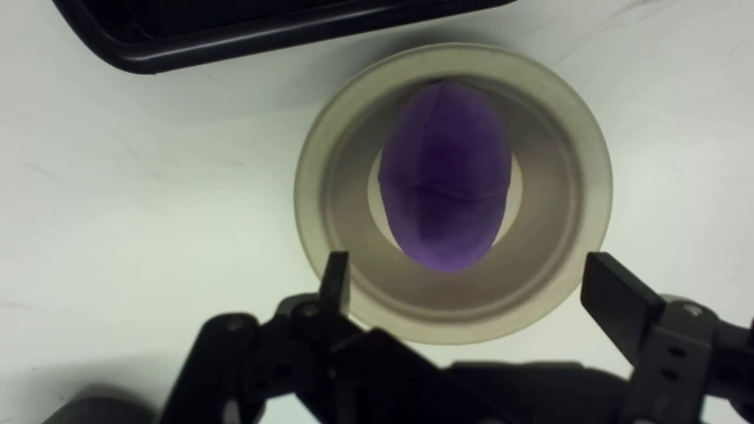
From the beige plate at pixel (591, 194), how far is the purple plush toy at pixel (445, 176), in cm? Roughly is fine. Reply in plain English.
The distance of the beige plate from the purple plush toy is about 9 centimeters.
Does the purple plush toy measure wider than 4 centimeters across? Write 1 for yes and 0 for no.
1
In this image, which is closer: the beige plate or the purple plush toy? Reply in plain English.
Of the beige plate and the purple plush toy, the camera is closer to the purple plush toy.
